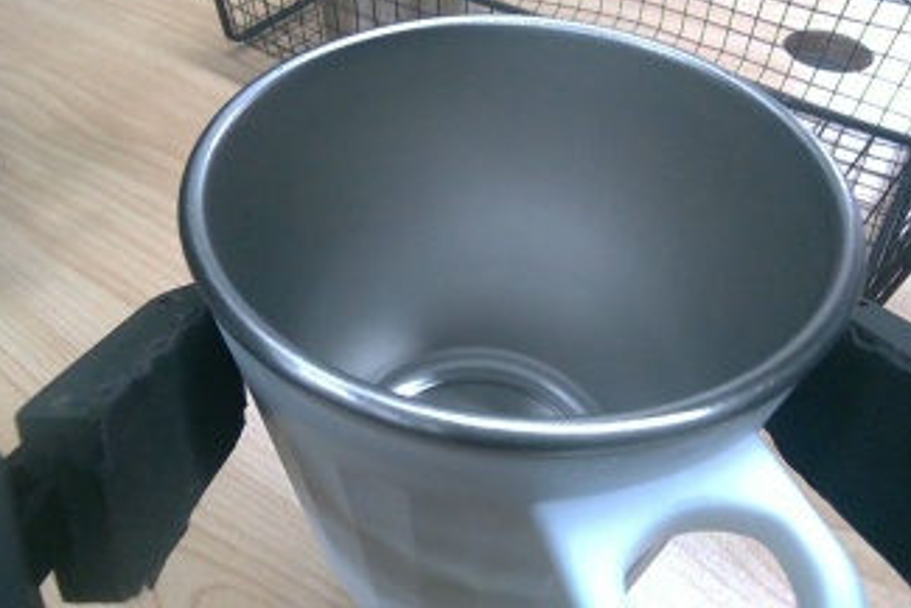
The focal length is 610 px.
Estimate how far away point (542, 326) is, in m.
0.137
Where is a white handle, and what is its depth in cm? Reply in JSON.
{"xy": [730, 494], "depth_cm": 5.8}
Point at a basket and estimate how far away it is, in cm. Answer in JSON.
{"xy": [887, 43], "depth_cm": 36.7}
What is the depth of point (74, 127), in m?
0.333
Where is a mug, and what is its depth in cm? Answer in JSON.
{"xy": [519, 228], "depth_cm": 12.8}
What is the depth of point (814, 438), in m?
0.081
